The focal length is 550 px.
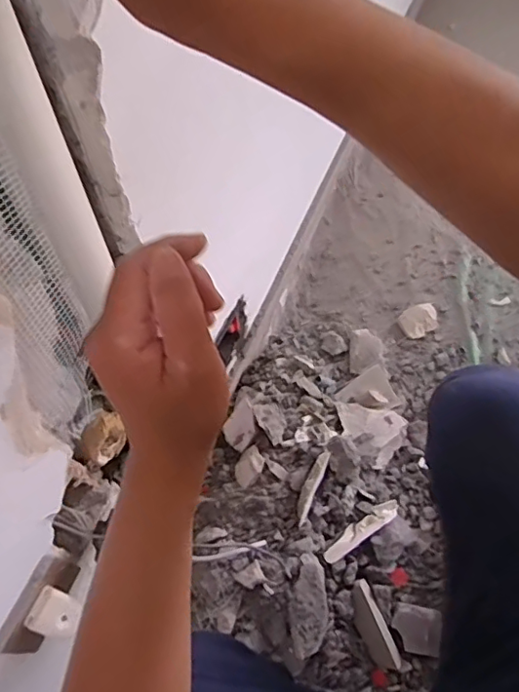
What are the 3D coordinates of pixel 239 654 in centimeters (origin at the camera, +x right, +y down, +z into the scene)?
(-1.9, 29.3, 52.2)

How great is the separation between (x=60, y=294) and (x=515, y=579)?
1.469ft

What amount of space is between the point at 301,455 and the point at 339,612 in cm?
22.9

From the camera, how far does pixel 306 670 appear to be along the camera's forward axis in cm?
77.4

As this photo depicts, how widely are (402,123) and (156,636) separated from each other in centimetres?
29.7

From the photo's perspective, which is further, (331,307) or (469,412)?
(331,307)

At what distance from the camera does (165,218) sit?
80.9 cm

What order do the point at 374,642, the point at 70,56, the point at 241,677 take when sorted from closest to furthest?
the point at 70,56 → the point at 241,677 → the point at 374,642

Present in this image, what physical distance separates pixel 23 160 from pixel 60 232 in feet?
0.265

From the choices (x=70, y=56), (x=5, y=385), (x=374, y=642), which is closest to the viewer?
(x=70, y=56)

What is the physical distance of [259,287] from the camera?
962 millimetres

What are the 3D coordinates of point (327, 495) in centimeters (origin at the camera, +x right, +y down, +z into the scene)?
(10.3, 22.9, 83.9)

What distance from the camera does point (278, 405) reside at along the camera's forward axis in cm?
92.0

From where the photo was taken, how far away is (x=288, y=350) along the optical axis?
1.021 m

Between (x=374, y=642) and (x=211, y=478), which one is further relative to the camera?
(x=211, y=478)

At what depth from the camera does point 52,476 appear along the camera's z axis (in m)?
0.471

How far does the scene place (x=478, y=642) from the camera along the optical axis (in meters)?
0.476

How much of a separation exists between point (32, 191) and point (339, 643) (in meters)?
0.732

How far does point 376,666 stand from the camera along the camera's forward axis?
0.782 meters

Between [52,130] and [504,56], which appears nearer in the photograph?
[52,130]

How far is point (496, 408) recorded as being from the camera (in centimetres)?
49.2

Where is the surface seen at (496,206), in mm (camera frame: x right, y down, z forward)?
(117, -69, 273)

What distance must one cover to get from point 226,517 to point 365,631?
25.7 centimetres
